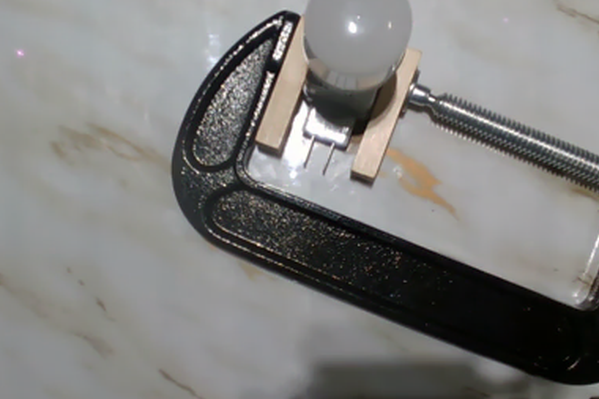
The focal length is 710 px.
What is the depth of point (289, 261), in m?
0.42
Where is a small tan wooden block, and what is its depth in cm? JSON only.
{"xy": [391, 100], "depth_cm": 40.0}
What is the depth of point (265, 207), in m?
0.42
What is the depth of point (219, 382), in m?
0.43
